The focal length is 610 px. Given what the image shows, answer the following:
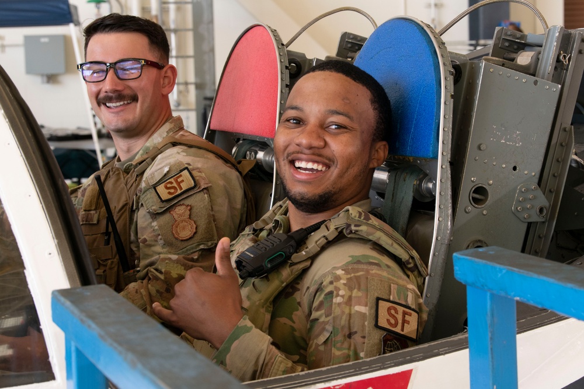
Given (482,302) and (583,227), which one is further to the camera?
(583,227)

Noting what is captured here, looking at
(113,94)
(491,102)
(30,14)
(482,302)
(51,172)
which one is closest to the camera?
(482,302)

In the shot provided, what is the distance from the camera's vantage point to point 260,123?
1.92m

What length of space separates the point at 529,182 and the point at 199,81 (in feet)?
16.7

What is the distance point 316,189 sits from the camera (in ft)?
4.46

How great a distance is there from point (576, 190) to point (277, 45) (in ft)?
3.16

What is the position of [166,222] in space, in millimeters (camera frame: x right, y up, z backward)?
(-327, -73, -1579)

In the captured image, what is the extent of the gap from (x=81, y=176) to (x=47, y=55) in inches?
56.8

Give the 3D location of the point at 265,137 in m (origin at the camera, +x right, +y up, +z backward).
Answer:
(-0.08, 0.18, -1.91)

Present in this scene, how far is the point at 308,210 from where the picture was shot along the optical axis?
4.58 feet

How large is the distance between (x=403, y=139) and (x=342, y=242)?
1.19ft

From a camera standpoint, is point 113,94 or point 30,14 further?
point 30,14

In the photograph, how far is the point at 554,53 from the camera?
146 cm

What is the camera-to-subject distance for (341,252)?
3.84 feet

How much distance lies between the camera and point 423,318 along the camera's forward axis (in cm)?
114

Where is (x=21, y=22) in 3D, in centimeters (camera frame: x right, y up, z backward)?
(-234, 149, -527)

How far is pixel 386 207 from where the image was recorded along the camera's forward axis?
151 centimetres

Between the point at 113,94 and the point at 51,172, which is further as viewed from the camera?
the point at 113,94

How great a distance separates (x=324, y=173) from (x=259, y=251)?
0.78 ft

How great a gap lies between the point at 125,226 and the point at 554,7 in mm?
6591

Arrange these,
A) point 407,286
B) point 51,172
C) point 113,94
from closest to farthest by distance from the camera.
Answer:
point 51,172
point 407,286
point 113,94

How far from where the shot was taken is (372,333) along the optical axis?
1039mm

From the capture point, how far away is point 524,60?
1.54 m
